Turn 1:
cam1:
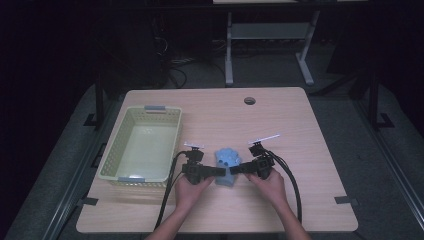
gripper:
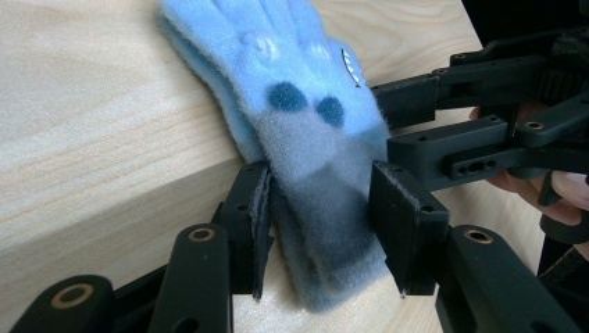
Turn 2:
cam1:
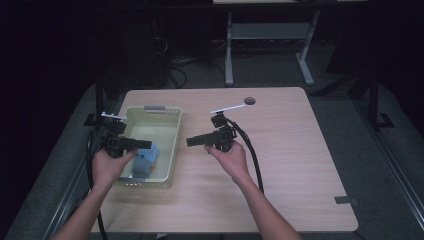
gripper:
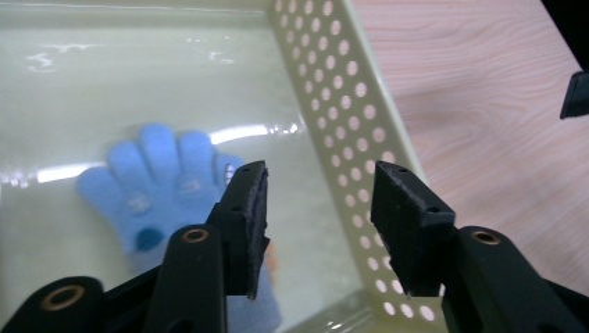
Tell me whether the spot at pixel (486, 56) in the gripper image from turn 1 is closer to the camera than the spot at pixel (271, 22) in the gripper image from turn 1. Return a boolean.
false
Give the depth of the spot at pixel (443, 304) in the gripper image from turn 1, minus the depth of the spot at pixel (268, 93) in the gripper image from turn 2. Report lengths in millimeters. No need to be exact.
-173 mm
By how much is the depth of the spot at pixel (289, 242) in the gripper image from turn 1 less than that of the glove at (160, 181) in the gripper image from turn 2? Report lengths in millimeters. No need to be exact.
66 mm
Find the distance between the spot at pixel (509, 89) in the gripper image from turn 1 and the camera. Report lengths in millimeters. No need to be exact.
147 mm
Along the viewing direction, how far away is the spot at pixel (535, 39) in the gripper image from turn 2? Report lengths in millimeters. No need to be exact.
452 mm
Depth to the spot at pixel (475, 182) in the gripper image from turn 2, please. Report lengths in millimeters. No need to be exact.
304 mm
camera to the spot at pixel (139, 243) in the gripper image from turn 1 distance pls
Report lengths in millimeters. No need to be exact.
84 mm
